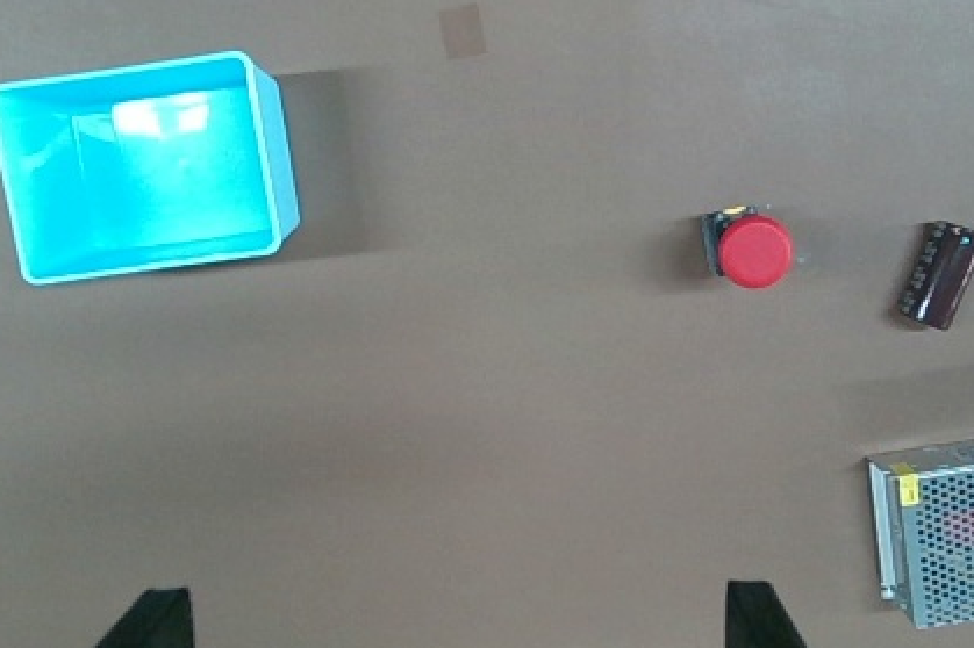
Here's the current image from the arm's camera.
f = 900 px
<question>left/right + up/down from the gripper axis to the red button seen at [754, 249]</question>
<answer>Move the gripper 13.2 cm to the right and 4.3 cm up.</answer>
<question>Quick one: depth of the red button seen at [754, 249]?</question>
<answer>Around 47.1 cm.</answer>
